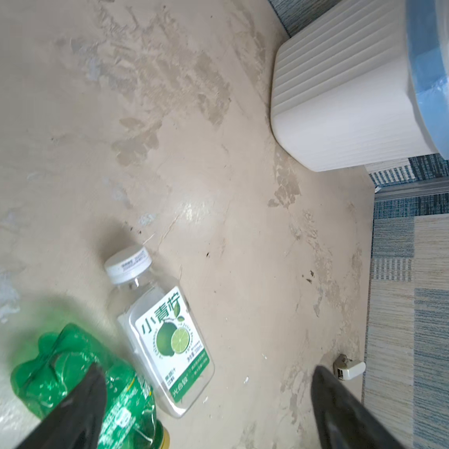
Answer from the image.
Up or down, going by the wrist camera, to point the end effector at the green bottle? down
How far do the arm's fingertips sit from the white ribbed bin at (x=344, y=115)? 38.7 cm
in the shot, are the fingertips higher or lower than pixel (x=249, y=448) higher
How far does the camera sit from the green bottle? 22.6 cm
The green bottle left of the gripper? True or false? true
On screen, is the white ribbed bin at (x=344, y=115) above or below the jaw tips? above
